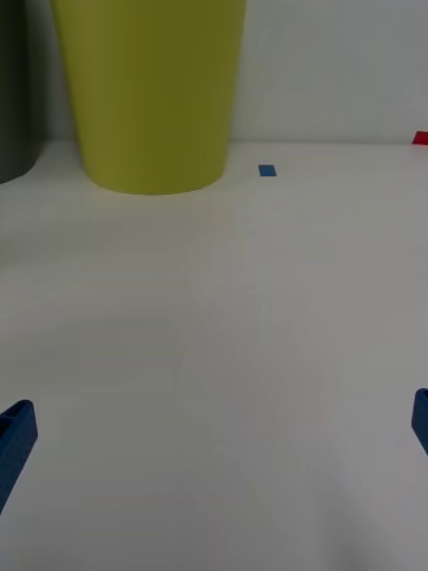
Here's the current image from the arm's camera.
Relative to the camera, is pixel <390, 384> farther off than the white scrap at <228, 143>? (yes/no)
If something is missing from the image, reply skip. skip
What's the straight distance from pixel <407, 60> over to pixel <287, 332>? 465 millimeters
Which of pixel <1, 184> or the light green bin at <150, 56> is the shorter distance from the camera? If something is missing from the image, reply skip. the light green bin at <150, 56>
